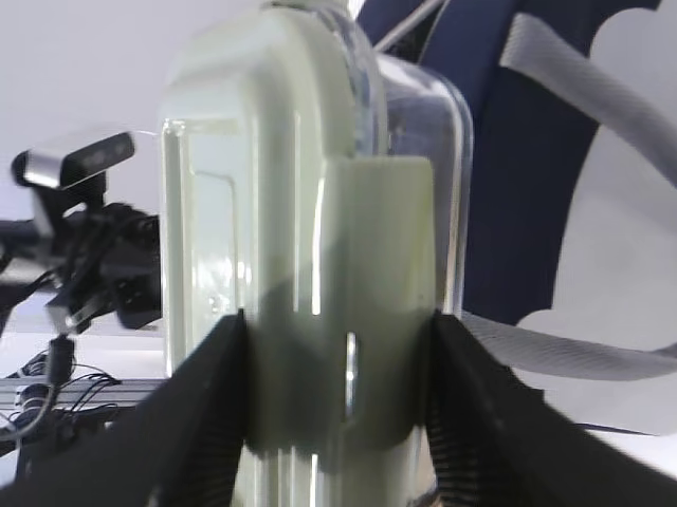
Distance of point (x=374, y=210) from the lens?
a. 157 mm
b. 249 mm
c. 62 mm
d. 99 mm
d. 99 mm
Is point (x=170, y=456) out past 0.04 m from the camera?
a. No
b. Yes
b. Yes
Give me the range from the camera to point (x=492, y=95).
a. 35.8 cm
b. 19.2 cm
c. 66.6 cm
b. 19.2 cm
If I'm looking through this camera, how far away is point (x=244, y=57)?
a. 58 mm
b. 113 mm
b. 113 mm
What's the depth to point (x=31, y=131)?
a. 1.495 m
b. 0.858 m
b. 0.858 m
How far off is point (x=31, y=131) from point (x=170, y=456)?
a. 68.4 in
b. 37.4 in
b. 37.4 in
